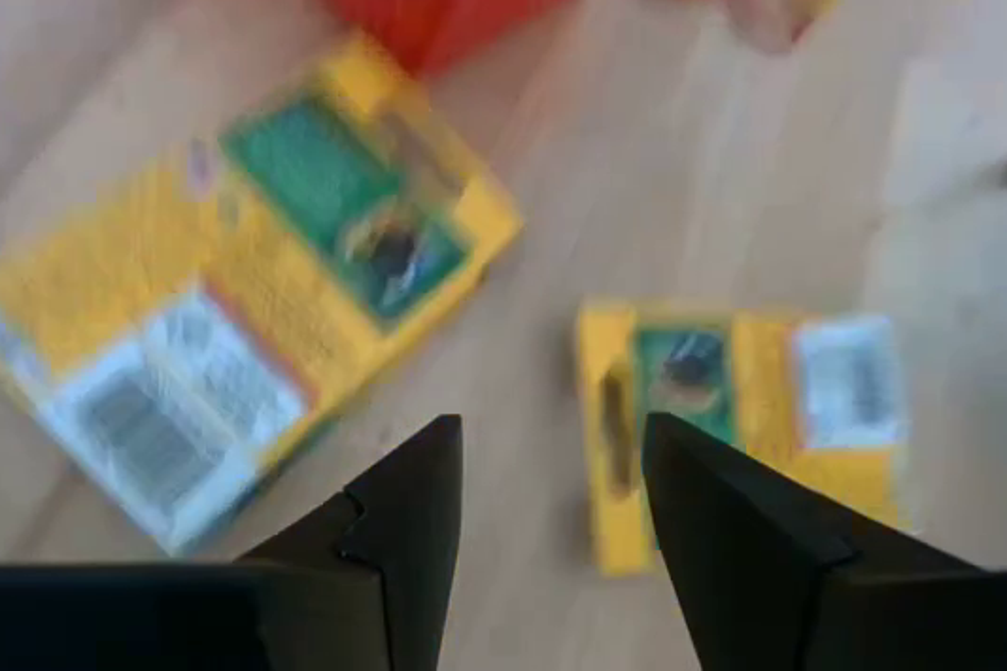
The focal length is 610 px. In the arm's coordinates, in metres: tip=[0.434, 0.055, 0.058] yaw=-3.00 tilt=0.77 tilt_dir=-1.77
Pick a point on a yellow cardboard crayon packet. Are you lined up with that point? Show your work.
Yellow cardboard crayon packet: pixel (184, 327)
Where the gripper would land if lowered straight down: (468, 475)
Gap right in the picture ≈ -0.070 m
Gap up in the picture ≈ 0.026 m
Picture right, in the arm's axes = (cos(yaw), sin(yaw)) = (cos(-3.00), sin(-3.00)) = (-0.990, -0.141)
Picture up, in the arm's axes = (-sin(yaw), cos(yaw)) = (0.141, -0.990)
Move = gap right × picture right + gap up × picture up = -0.070 × (-0.990, -0.141) + 0.026 × (0.141, -0.990) = (0.073, -0.016) m
Target = tip + move = (0.434, 0.055) + (0.073, -0.016) = (0.507, 0.039) m
Length of the move = √(0.073² + (-0.016)²) = 0.075 m
Lined up (within 0.02 m)? 0.075 ≥ 0.02, so no
